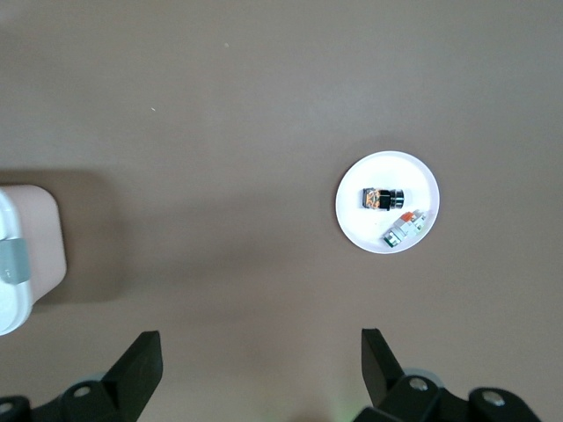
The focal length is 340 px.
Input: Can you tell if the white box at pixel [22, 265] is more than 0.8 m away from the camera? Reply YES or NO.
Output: NO.
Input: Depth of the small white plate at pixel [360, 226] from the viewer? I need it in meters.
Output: 0.627 m.
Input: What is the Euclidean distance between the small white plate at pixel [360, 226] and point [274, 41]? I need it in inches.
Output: 14.0 in.
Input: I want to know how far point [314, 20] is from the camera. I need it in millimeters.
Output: 566 mm.
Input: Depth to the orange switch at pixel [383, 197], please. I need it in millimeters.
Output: 595 mm.
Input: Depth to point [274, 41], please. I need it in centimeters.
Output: 57.2 cm.
